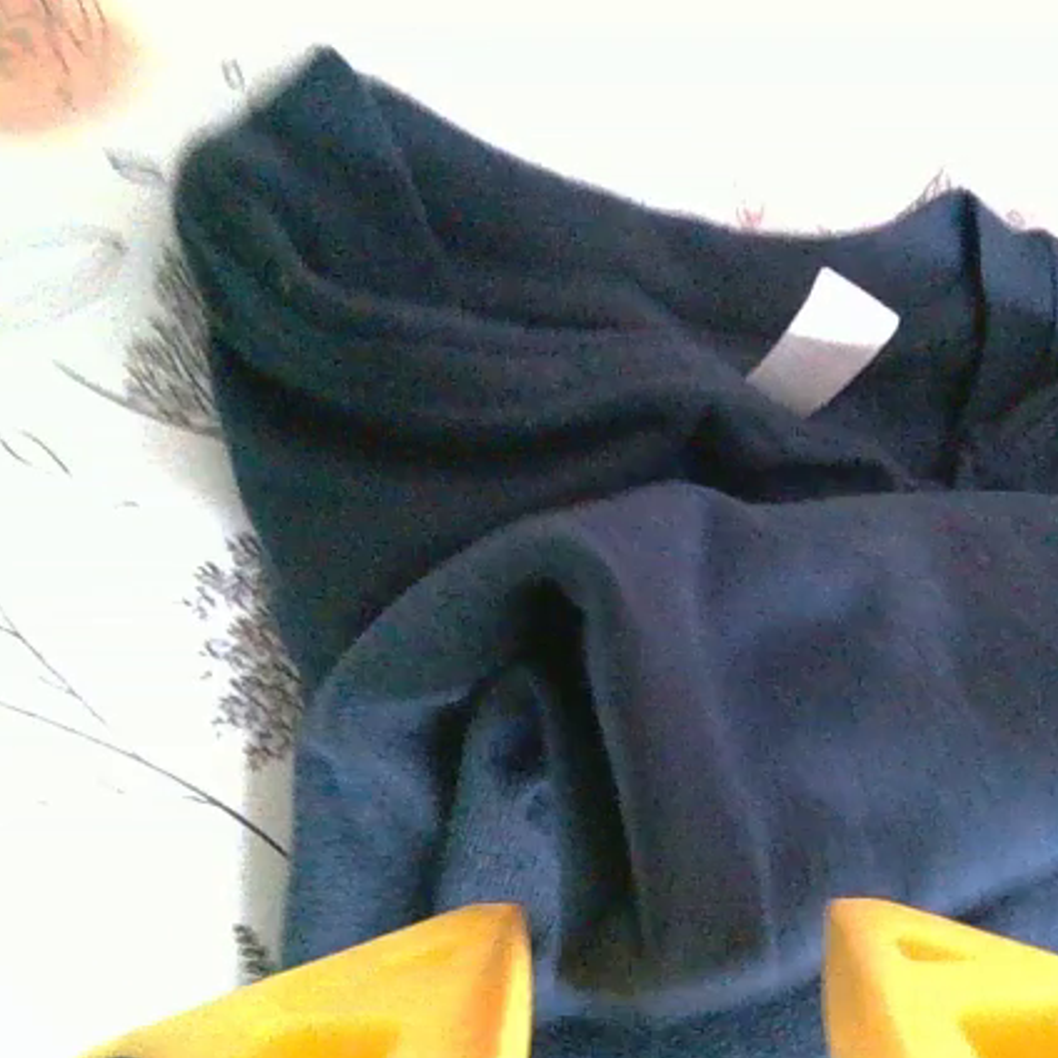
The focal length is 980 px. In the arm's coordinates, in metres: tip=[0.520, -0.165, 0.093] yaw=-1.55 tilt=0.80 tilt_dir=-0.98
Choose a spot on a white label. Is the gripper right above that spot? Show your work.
White label: at (842, 325)
Going straight down, the gripper lands at: (413, 819)
Error right in the image ≈ 0.103 m
Error up in the image ≈ 0.083 m
Image right, in the arm's axes = (cos(yaw), sin(yaw)) = (cos(-1.55), sin(-1.55)) = (0.021, -1.000)
Image up, in the arm's axes = (-sin(yaw), cos(yaw)) = (1.000, 0.021)
Move = error right * image right + error up * image up = 0.103 * (0.021, -1.000) + 0.083 * (1.000, 0.021) = (0.085, -0.101) m
New position = tip + move = (0.520, -0.165) + (0.085, -0.101) = (0.605, -0.266) m
Distance to move = sqrt(0.085^2 + (-0.101)^2) = 0.132 m
Lined up (within 0.02 m)? 0.132 >= 0.02, so no
